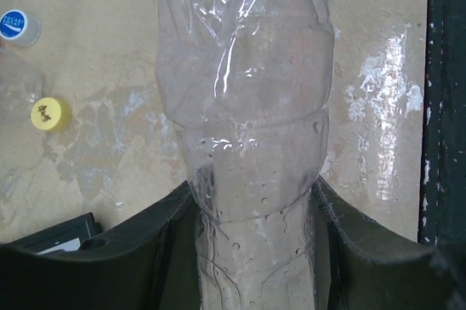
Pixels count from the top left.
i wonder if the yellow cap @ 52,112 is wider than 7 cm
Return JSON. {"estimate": false}
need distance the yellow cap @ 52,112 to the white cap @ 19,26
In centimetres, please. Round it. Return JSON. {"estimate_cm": 9}
